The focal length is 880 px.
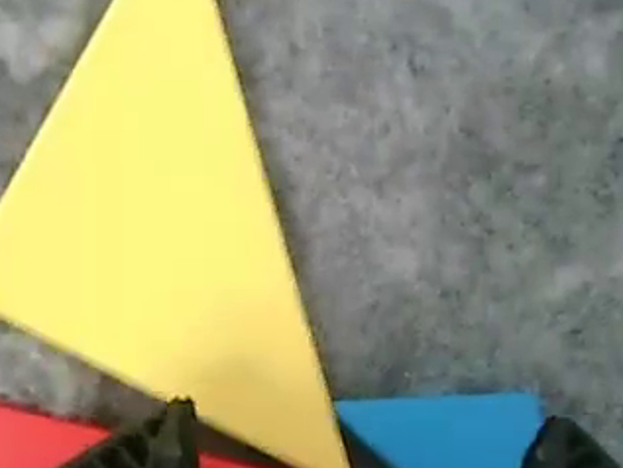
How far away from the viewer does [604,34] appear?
0.162 meters

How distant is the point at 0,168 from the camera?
0.138 metres

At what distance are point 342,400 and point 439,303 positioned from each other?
0.023 meters

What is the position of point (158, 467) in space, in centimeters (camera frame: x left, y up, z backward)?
(1.9, -3.0, -11.0)

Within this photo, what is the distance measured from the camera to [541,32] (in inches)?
6.26

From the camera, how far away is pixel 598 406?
0.510 ft

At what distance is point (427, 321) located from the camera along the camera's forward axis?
0.151 meters

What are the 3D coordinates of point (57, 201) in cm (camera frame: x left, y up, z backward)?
(3.8, 0.5, -13.3)

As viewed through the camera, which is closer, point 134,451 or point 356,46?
point 134,451

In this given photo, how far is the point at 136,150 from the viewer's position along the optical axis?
136 mm

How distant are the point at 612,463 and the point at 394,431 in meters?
0.038

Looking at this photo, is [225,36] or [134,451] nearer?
[134,451]

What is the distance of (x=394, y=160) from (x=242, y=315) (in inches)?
1.50

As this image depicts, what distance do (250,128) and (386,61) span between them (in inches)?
1.09

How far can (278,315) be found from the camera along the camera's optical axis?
0.139m

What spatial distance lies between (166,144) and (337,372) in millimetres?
47

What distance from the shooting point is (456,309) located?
15.2 cm

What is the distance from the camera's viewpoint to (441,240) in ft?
0.500

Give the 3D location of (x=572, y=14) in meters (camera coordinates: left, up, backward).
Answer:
(-0.045, 0.038, -0.161)

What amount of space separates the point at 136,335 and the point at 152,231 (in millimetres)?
16

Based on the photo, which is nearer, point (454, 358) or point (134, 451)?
point (134, 451)
